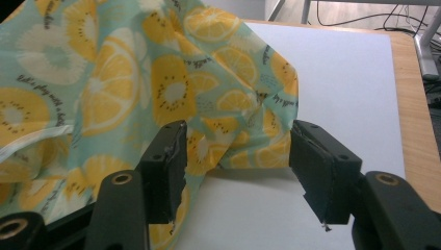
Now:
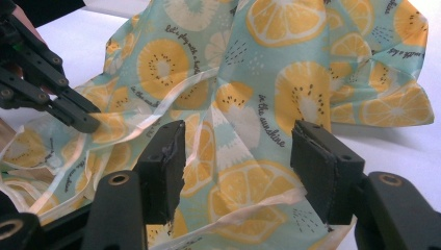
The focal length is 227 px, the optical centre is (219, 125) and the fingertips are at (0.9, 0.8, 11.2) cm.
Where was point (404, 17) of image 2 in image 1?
[278, 67]
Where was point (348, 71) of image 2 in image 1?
[236, 124]
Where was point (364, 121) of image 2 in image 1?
[260, 167]
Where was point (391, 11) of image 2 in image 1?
[267, 63]
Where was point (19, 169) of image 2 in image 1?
out of view
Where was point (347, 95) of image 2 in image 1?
[245, 142]
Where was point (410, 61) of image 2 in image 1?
[287, 111]
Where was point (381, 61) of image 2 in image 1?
[269, 107]
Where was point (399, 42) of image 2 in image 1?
[282, 87]
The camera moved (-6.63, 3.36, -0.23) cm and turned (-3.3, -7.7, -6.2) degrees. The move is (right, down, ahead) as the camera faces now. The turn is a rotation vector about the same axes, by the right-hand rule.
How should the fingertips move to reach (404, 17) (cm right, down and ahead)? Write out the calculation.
Match in image 1: (278, 67)
Lens distortion: small
Without the rotation = (278, 67) rotated by (3.3, 7.7, 6.2) degrees = (320, 59)
Shift in x = 320 − 404 = -84 px
Pixels from centre = 320 − 219 = 101 px
Depth = (focal length × move right − pixels from centre × move ahead) / shift = (227 × (-6.63) − 101 × (-0.23)) / (-84) = (-1505.01 − (-23.23)) / (-84) = -1481.78 / (-84) = 17.6 cm
Right of the camera ≈ 14.5 cm
Down from the camera ≈ -8.5 cm
Offset = (right, down, depth) − fingertips = (14.5, -8.5, 17.6) − (0.9, 0.8, 11.2) = (13.6, -9.3, 6.4) cm
Between the fingers? no
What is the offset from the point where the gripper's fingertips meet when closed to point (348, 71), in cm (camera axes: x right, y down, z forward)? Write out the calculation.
Match in image 1: (236, 124)
Lens distortion: small
Without the rotation = (236, 124) rotated by (3.3, 7.7, 6.2) degrees = (268, 114)
Shift in x = 268 − 348 = -80 px
Pixels from centre = 268 − 219 = 49 px
Depth = (focal length × move right − pixels from centre × move ahead) / shift = (227 × (-6.63) − 49 × (-0.23)) / (-80) = (-1505.01 − (-11.27)) / (-80) = -1493.74 / (-80) = 18.7 cm
Right of the camera = (x − centre x) × depth / focal length = (348 − 219) × 18.7 / 227 = 10.6 cm
Down from the camera = (y − centre y) × depth / focal length = (71 − 125) × 18.7 / 227 = -4.4 cm
Offset = (right, down, depth) − fingertips = (10.6, -4.4, 18.7) − (0.9, 0.8, 11.2) = (9.7, -5.2, 7.5) cm
Between the fingers? no
